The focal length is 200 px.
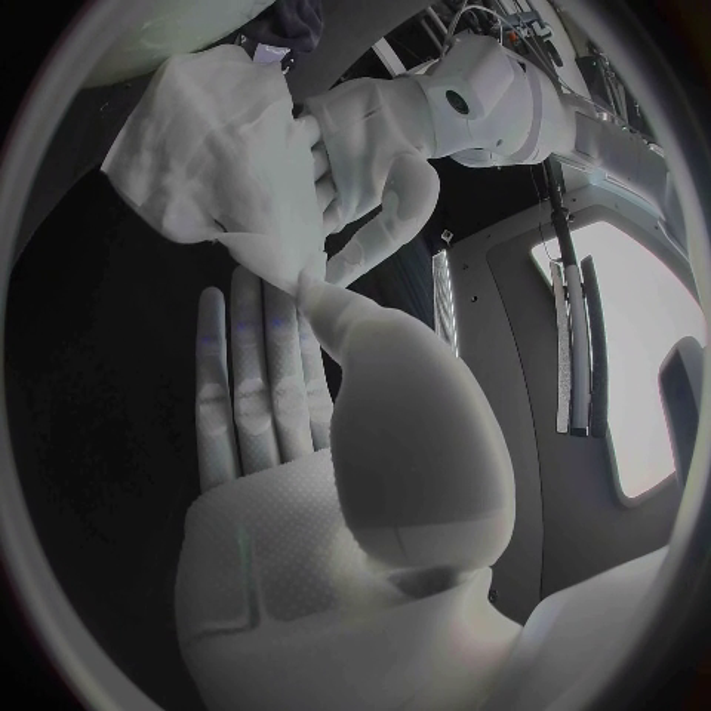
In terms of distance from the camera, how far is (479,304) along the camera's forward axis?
1645 millimetres

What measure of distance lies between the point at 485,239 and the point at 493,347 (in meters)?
1.335

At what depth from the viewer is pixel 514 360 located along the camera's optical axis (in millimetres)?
1195

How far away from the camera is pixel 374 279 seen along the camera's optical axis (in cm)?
109.5

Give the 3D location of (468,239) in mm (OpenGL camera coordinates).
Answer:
(1540, 1204, -2160)

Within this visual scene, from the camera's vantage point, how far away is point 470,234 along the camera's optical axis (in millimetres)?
2182

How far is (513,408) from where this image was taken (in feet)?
3.492

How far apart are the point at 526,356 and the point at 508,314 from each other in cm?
37.6

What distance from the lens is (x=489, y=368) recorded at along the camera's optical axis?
131.4cm

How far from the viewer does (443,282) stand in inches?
81.02

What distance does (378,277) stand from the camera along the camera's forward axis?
113.6 centimetres

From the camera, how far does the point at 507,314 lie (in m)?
1.390

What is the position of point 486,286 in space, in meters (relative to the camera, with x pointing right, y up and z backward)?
(1.354, 0.544, -1.669)

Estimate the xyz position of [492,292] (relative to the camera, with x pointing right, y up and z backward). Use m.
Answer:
(1.362, 0.479, -1.593)

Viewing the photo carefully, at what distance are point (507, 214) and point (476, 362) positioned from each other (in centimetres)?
180.0
